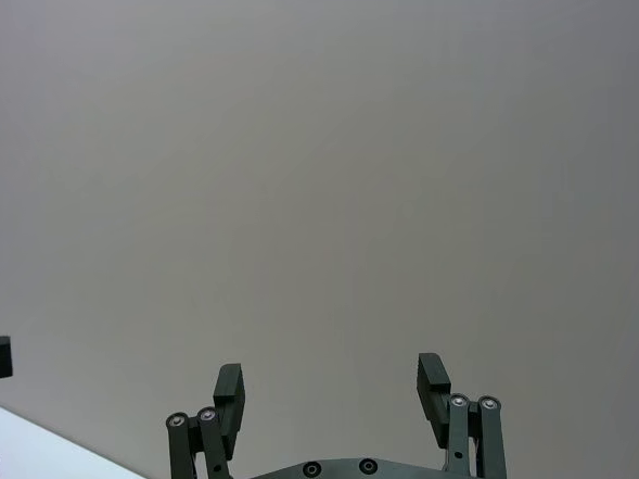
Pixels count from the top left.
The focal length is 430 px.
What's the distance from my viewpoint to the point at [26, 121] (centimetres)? 45.1 centimetres.
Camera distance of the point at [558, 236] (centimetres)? 24.4 centimetres.
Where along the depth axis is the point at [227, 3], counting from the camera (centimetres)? 33.5 centimetres.
